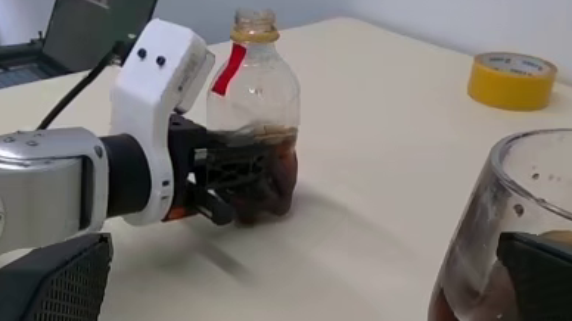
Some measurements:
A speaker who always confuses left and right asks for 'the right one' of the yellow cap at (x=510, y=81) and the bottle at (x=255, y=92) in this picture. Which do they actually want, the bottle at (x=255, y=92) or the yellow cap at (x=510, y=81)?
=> The bottle
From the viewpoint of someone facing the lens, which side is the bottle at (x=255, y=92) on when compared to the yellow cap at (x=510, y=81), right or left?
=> Right
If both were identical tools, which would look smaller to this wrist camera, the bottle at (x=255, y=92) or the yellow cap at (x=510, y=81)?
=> The yellow cap
